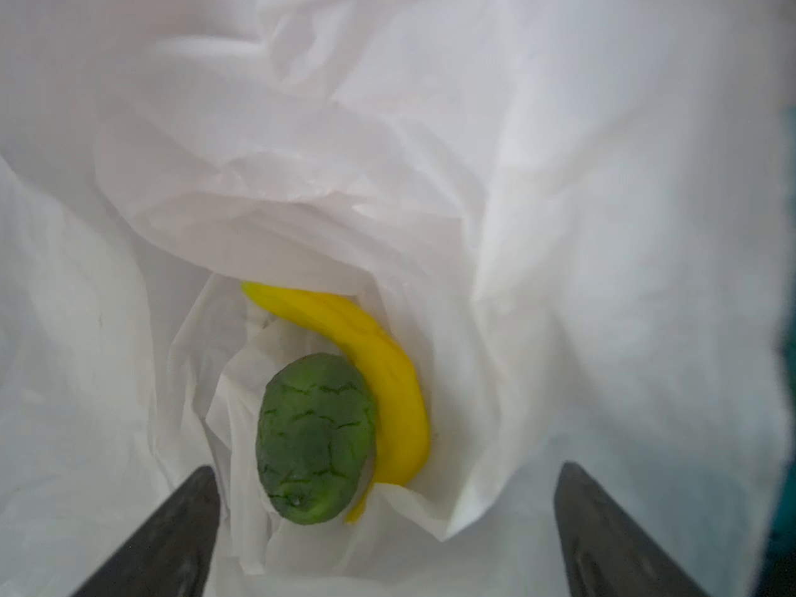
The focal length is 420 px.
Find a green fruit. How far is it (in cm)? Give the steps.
Position in the image: (315, 436)
Edges: (257, 432), (372, 446)
Span in pixels = √((372 − 257)² + (446 − 432)²) = 116 px
True span ≈ 5.6 cm
Distance from the camera = focal length × true span / span in pixels = 420 × 5.6 / 116 = 20.3 cm
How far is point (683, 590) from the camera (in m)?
0.060
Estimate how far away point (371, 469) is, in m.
0.212
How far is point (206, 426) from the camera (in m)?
0.268
